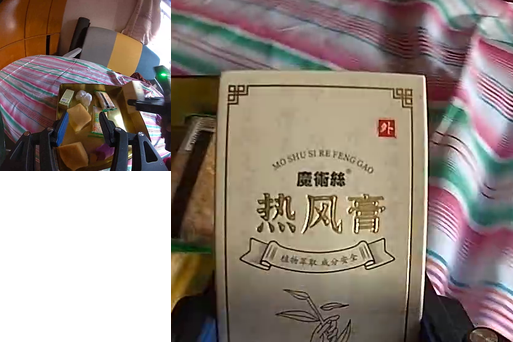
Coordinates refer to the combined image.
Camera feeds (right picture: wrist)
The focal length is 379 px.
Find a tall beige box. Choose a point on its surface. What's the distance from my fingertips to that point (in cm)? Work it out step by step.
Where the fingertips would meet: at (320, 267), depth ≈ 12.9 cm
Tall beige box: at (323, 251), depth ≈ 9.2 cm
Forward = object depth − fingertip depth = 9.2 − 12.9 = -3.7 cm
Right of the fingertips ≈ 0.0 cm
Down from the fingertips ≈ -1.5 cm
Total distance = √(forward² + right² + down²) = √((-3.7)² + 0.0² + (-1.5)²) = 4.0 cm
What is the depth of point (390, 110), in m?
0.10
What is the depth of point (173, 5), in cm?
37.1
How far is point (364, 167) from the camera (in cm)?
9.6
